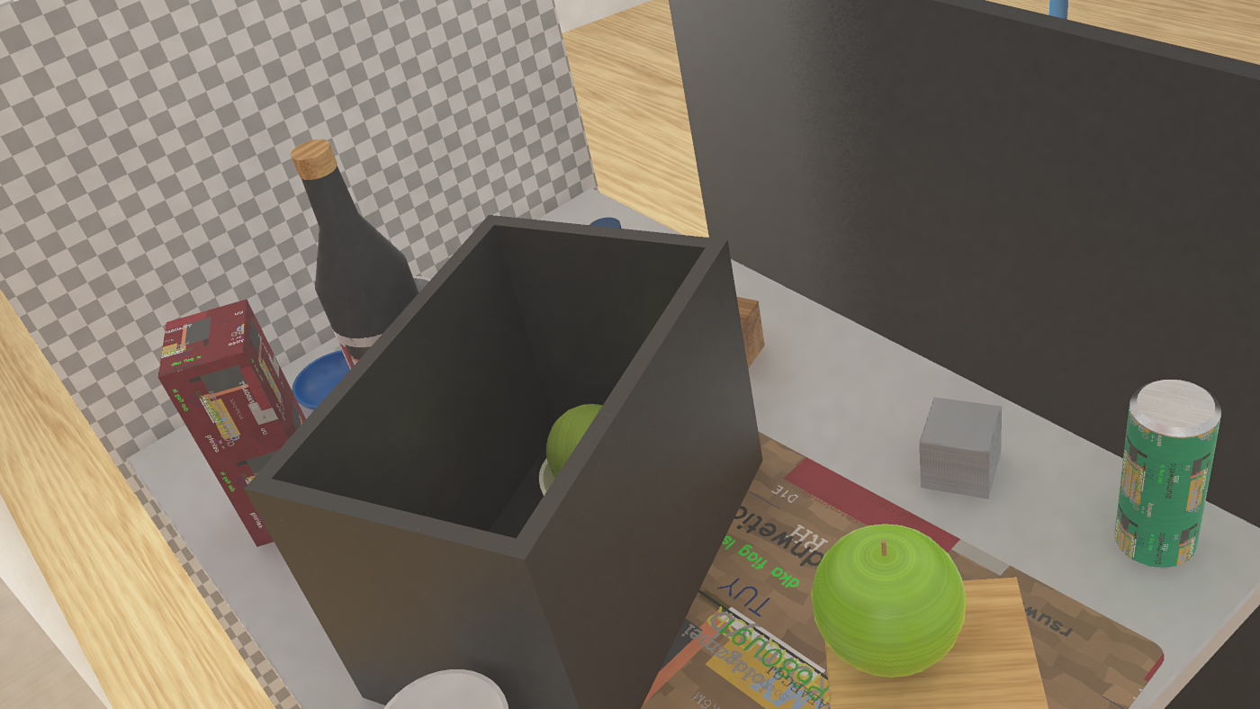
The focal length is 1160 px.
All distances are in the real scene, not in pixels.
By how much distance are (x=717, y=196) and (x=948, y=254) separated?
36.4 centimetres

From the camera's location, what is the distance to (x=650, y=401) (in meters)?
0.732

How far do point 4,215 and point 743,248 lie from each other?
0.833m

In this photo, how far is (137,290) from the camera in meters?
1.052

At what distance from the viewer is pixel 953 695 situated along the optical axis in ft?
2.009

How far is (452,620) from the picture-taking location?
698 mm

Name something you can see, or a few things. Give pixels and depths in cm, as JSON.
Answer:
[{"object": "cube", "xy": [960, 447], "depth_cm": 85.1}, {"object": "can", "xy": [1165, 471], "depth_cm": 73.8}]

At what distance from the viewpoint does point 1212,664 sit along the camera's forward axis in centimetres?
117.7

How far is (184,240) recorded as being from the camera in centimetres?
106.1

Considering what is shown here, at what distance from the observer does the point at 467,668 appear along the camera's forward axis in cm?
73.3

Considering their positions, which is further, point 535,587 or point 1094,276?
point 1094,276

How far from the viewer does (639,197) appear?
2.594m

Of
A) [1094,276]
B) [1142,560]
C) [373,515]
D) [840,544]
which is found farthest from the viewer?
[1094,276]

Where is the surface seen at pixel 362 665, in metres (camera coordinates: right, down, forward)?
(-0.185, 0.215, 0.801)

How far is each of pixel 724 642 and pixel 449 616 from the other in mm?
218

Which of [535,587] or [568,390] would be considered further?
[568,390]

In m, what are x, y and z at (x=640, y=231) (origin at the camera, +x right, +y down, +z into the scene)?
(0.008, -0.089, 0.840)

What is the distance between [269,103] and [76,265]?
22.2 centimetres
